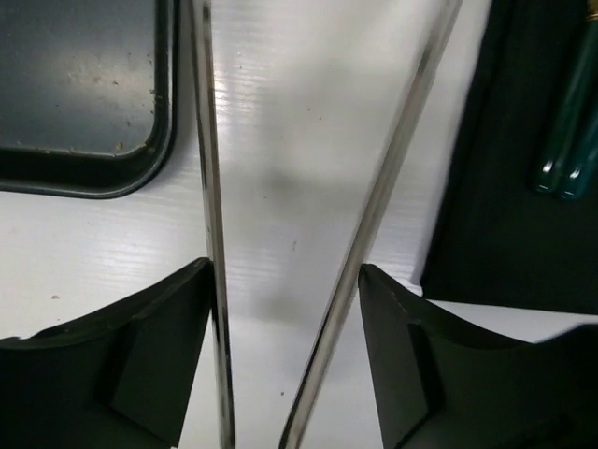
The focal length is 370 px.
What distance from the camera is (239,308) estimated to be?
21.3 centimetres

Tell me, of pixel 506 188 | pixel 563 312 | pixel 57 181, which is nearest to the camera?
pixel 57 181

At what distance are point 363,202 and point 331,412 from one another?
0.143 meters

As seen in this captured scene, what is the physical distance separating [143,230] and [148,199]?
0.017 meters

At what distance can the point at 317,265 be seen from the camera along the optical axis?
207 mm

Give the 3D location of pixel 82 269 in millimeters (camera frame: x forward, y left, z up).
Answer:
(201, 119, -23)

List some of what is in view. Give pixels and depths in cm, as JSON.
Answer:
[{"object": "table", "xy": [280, 94], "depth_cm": 17.9}]

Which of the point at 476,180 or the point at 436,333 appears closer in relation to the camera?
the point at 436,333

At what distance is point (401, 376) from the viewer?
0.087 meters

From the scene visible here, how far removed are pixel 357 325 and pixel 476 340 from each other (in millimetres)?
156

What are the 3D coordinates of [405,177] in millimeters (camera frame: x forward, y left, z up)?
(195, -57, 27)

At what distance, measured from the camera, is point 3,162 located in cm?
17.3

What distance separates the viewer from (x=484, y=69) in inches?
6.89

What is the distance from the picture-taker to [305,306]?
21.5 cm

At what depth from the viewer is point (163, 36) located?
16.6 centimetres

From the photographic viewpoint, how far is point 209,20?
16.7 cm

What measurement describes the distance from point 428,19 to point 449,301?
0.148 metres
